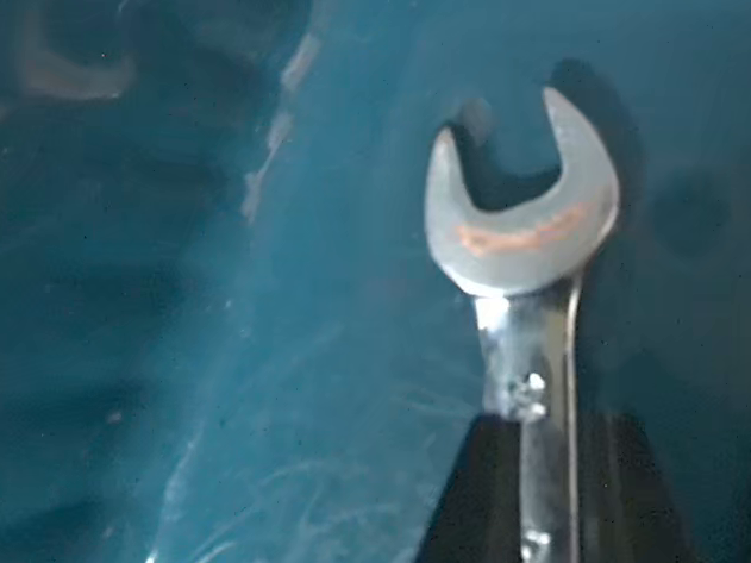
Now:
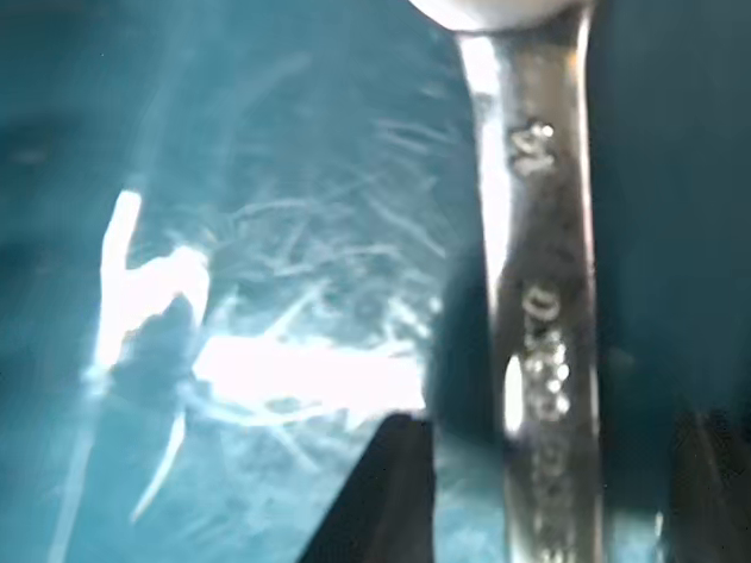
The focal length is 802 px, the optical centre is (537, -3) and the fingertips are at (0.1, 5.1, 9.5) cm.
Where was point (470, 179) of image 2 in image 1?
[465, 433]
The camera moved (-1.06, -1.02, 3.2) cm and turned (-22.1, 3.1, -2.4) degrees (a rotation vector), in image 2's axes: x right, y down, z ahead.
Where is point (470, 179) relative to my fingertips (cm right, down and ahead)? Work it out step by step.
In image 1: (465, 433)
Lens distortion: small, but non-square pixels can throw off triangulation
Depth by eye ~ 9.9 cm
Right of the camera = (x - centre x) * depth / focal length = (470 - 537) * 9.9 / 802 = -0.8 cm
Down from the camera = (y - centre y) * depth / focal length = (179 - (-3)) * 9.9 / 802 = 2.2 cm
From the fingertips = (right, down, depth) - fingertips = (-0.8, 2.2, 9.9) - (0.1, 5.1, 9.5) = (-0.9, -2.9, 0.4) cm
Is that point where the fingertips would close? no
